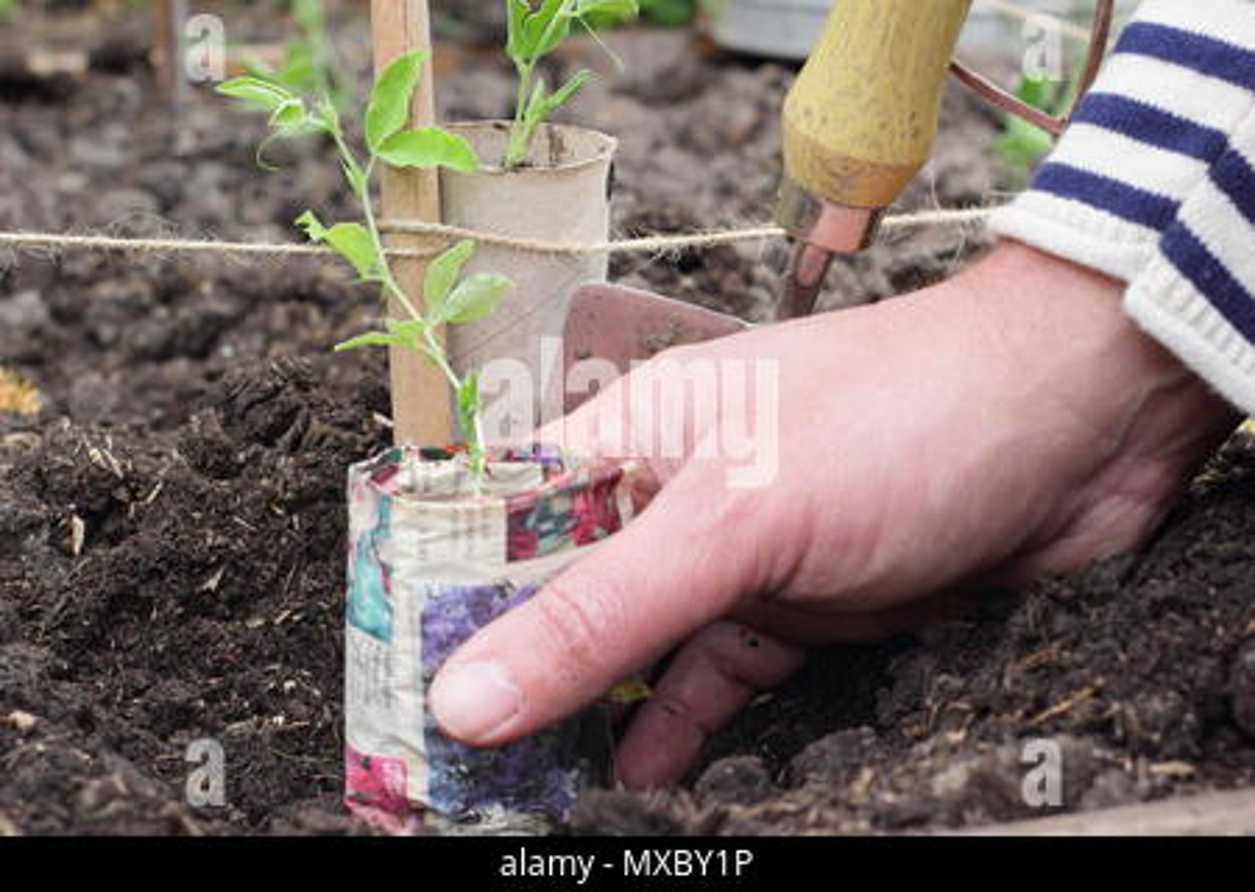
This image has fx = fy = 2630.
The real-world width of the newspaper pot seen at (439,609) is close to 6.1 cm.
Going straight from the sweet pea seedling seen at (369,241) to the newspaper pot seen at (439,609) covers 10.8 cm.
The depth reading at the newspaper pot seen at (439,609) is 58.3 cm.
